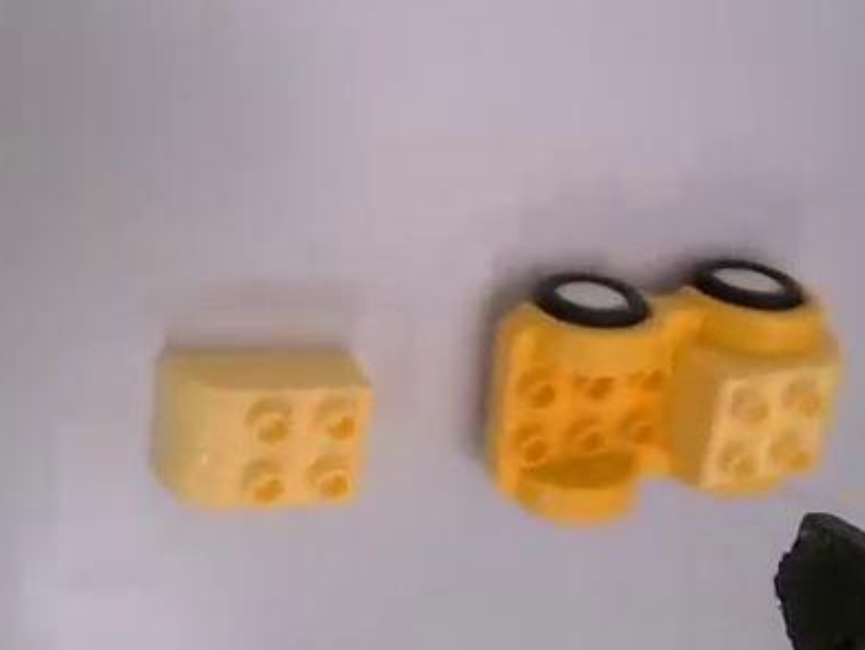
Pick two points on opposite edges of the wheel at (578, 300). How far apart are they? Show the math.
Real size ~ 2.7 cm
Endpoints: (533, 300), (644, 300)
Apparent size = 644 - 533 = 111 px
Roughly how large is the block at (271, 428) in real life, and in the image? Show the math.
Real size ~ 5.0 cm
Endpoints: (154, 428), (364, 428)
Apparent size = 364 - 154 = 210 px
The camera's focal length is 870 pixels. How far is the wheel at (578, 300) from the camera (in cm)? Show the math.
Depth = focal length * real size / apparent size = 870 * 2.7 / 111 = 21.2 cm
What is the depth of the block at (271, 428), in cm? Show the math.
Depth = focal length * real size / apparent size = 870 * 5.0 / 210 = 20.7 cm
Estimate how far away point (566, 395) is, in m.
0.220
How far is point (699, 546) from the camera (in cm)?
28.5
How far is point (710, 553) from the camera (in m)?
0.288
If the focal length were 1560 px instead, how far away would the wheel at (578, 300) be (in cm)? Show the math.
Depth = focal length * real size / apparent size = 1560 * 2.7 / 111 = 37.9 cm
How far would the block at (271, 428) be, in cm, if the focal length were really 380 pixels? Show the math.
Depth = focal length * real size / apparent size = 380 * 5.0 / 210 = 9.0 cm
